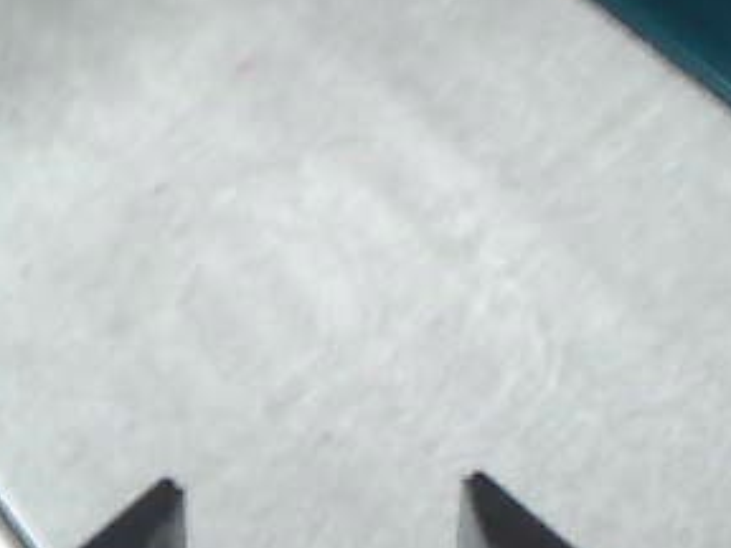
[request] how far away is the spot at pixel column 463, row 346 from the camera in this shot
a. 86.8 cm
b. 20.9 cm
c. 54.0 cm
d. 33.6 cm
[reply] d. 33.6 cm
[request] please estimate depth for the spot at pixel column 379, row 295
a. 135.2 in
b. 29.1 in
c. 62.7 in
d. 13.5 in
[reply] d. 13.5 in
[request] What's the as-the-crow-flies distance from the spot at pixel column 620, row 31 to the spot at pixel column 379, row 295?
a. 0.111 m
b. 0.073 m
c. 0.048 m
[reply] a. 0.111 m
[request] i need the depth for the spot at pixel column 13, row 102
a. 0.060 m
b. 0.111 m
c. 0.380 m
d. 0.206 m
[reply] c. 0.380 m
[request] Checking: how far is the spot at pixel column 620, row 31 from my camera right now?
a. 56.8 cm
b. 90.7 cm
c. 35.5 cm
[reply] c. 35.5 cm
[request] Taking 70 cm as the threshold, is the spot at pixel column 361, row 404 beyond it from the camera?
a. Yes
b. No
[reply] b. No
